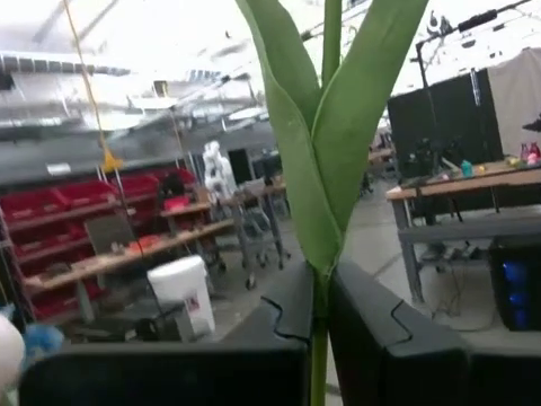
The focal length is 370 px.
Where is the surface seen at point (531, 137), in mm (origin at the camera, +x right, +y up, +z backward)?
(1858, 470, -2481)

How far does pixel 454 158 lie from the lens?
2712 mm

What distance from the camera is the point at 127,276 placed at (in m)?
3.617

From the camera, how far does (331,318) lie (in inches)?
3.56

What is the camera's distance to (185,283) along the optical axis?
2801 mm

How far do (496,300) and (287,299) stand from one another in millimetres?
2379

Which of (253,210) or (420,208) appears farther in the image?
(253,210)

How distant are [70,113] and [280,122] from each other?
4969 millimetres

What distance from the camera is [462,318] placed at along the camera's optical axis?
7.159ft

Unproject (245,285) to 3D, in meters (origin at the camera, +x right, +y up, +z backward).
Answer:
(-0.267, -0.891, -3.932)

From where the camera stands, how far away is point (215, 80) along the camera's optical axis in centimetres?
511.8

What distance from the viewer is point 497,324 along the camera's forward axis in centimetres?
203.0

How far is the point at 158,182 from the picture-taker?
184.12 inches

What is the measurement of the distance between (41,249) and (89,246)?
0.413 m

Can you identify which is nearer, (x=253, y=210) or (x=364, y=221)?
(x=253, y=210)

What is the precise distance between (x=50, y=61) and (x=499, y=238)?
4.419 m

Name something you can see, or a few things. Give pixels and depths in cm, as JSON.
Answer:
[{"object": "leaves", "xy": [316, 124], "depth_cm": 8.8}]

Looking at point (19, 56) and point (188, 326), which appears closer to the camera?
point (188, 326)
